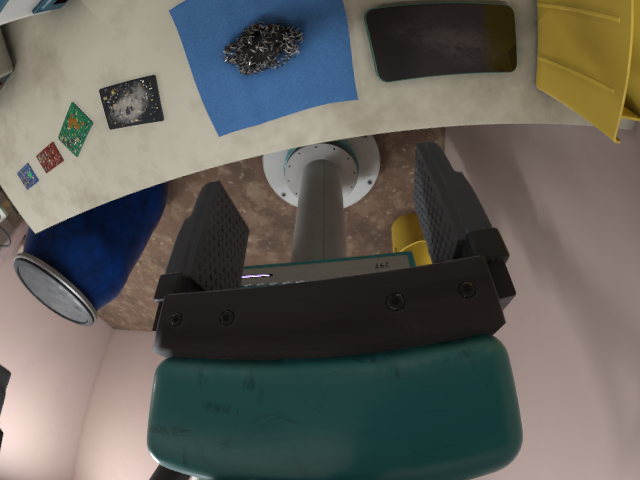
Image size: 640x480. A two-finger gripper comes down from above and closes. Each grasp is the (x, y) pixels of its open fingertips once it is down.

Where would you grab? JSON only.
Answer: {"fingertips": [[238, 19], [292, 73]]}

